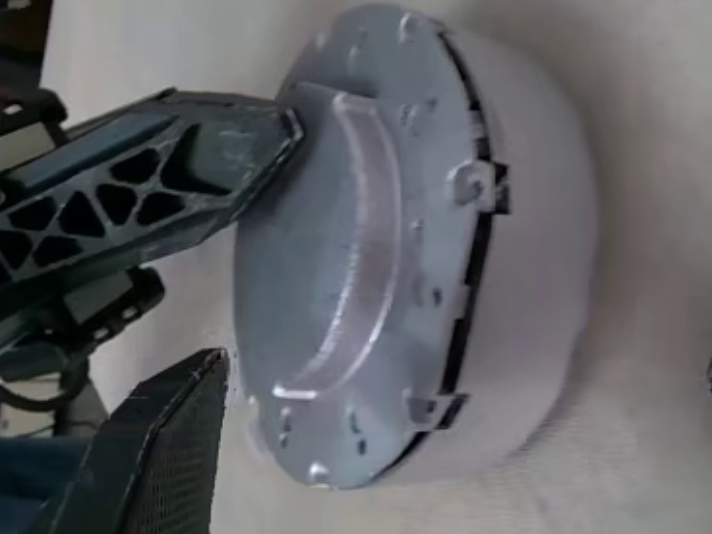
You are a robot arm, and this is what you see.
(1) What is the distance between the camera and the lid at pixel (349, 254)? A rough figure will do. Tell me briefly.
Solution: Somewhere near 12 cm.
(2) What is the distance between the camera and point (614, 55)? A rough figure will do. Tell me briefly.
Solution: Somewhere near 12 cm.
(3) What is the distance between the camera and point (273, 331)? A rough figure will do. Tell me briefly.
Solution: Somewhere near 14 cm.
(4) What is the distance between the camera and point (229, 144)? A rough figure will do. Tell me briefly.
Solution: Somewhere near 14 cm.
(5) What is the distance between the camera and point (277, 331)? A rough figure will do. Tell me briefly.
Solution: Somewhere near 14 cm.
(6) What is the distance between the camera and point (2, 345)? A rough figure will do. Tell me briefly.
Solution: Somewhere near 16 cm.
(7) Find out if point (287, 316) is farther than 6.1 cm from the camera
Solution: Yes
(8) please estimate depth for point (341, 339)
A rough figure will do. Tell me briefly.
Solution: Approximately 12 cm.
